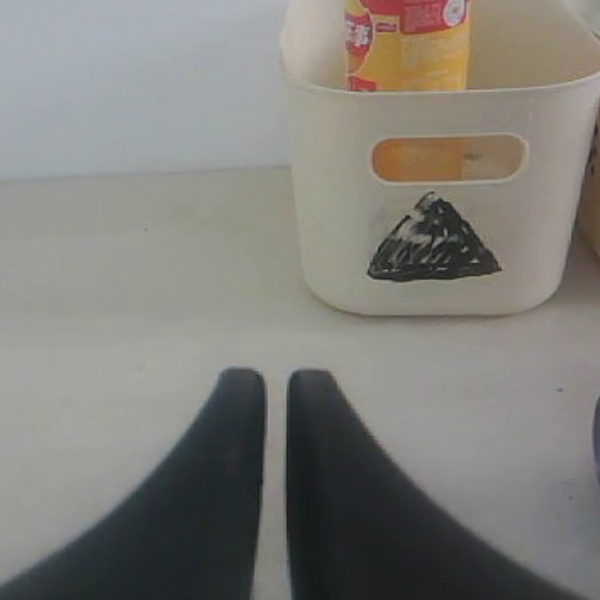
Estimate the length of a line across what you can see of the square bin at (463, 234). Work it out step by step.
True size ≈ 15.8 cm
Edge pixels: (292, 158), (588, 144)
Size in the image = √((588 - 292)² + (158 - 144)²) = 296 px
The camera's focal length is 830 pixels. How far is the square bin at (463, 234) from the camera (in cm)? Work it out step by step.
Distance = focal length × true size / size in the image = 830 × 15.8 / 296 = 44.3 cm
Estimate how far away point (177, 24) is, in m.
0.634
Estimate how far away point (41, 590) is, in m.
0.062
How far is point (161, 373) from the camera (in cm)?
45.7
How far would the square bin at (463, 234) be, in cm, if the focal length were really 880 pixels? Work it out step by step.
Distance = focal length × true size / size in the image = 880 × 15.8 / 296 = 47.0 cm
